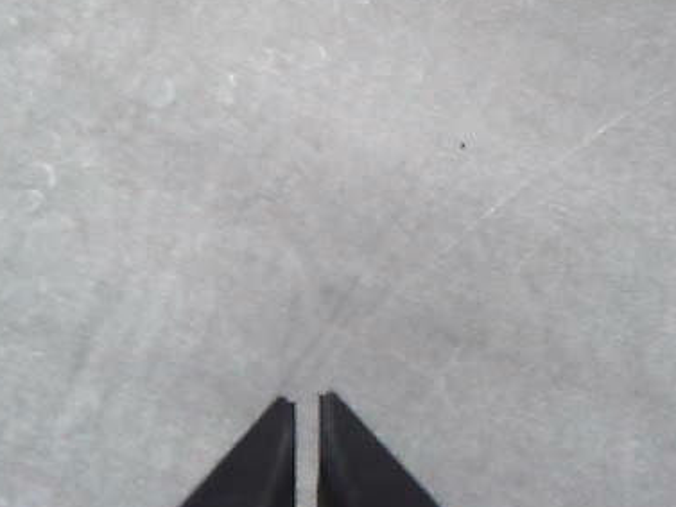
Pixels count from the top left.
Comparing the point at (660, 120) and the point at (291, 305), the more distant object is the point at (660, 120).
Along the camera's viewing axis, the point at (63, 153) is 13.2 inches out.
From where the picture was taken, the point at (511, 176) is about 14.0 inches away.
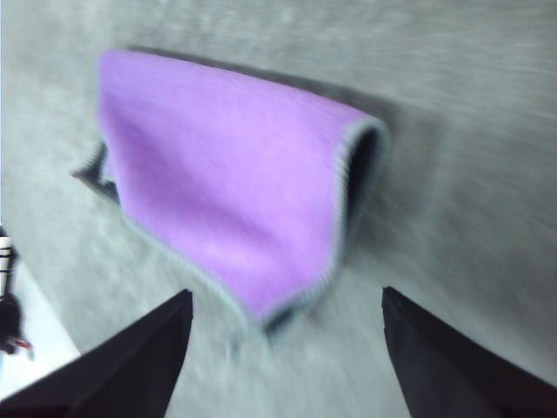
Comparing the point at (168, 170) and the point at (489, 76), the more distant object is the point at (168, 170).
Along the camera's viewing axis, the point at (144, 250) is 11.1 inches out.
From where the picture was taken, the point at (208, 86) is about 8.4 inches away.
